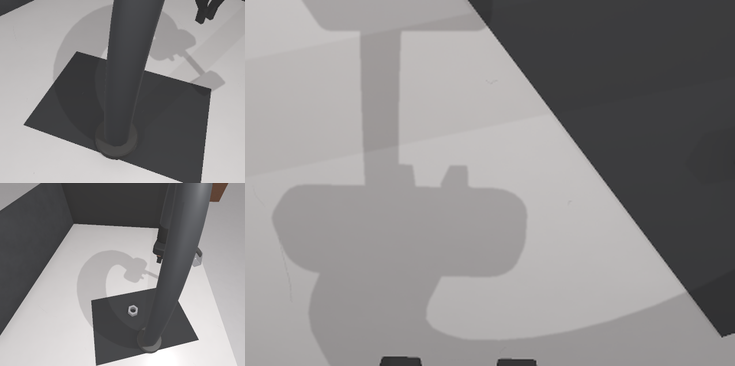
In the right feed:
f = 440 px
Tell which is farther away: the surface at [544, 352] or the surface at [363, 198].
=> the surface at [544, 352]
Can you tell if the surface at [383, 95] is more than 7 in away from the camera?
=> yes
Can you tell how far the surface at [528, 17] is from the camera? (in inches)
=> 8.8 in
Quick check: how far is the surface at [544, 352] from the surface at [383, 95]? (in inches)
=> 10.9 in
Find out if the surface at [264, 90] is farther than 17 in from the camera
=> no
